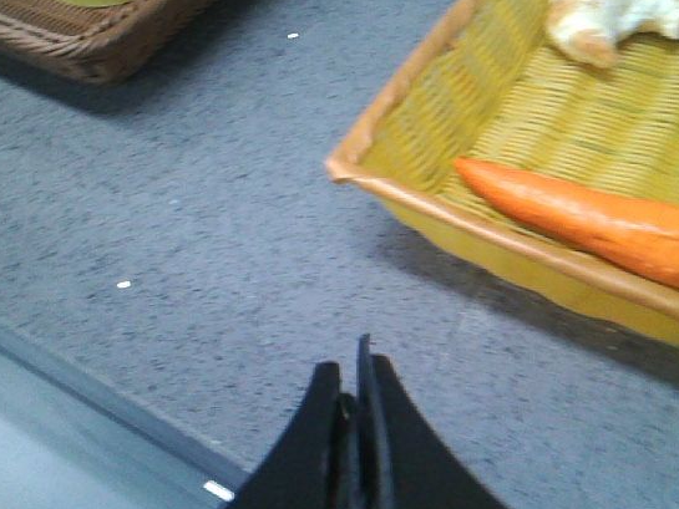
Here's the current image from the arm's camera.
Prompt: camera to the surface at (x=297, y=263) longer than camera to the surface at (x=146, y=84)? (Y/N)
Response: N.

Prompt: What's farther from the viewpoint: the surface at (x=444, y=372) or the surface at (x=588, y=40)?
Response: The surface at (x=588, y=40).

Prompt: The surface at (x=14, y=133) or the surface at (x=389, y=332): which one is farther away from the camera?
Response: The surface at (x=14, y=133).

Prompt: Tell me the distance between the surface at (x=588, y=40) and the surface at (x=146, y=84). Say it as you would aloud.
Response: Twelve inches.

